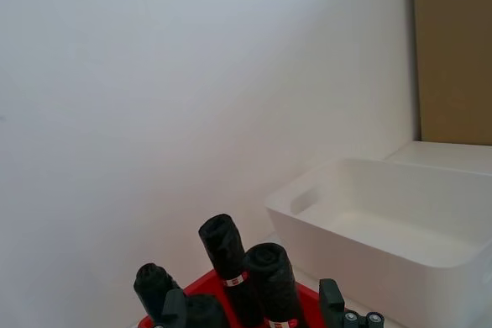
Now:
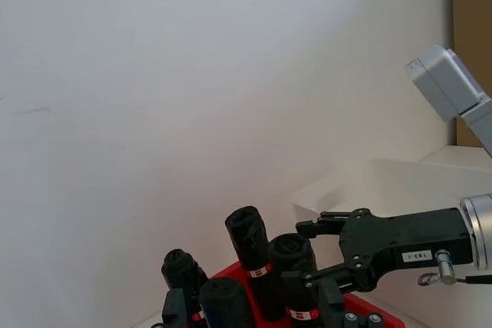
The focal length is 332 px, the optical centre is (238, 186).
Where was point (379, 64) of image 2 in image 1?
[347, 63]
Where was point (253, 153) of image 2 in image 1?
[225, 157]
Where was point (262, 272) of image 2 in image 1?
[238, 281]
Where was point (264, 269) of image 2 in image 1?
[240, 277]
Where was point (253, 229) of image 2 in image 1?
[228, 238]
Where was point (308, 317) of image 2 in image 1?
[287, 327]
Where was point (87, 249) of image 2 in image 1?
[53, 265]
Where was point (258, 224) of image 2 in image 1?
[232, 233]
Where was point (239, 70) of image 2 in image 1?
[208, 72]
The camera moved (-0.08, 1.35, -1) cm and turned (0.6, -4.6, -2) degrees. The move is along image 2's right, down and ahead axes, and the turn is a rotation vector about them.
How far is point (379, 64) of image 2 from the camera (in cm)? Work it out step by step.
Same point in image 1: (347, 63)
Lens distortion: small
With the camera's turn undone = (347, 63) rotated by (-0.6, 4.6, 2) degrees = (381, 68)
Disparity in y = 68 - 64 = 4 px, too small to triangulate
Estimated depth ≈ 69.2 cm
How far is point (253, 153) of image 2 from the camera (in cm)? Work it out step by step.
Same point in image 1: (225, 157)
Lens distortion: small
With the camera's turn undone = (225, 157) rotated by (-0.6, 4.6, 2) degrees = (253, 161)
Disparity in y = 161 - 153 = 8 px, too small to triangulate
Estimated depth ≈ 57.5 cm
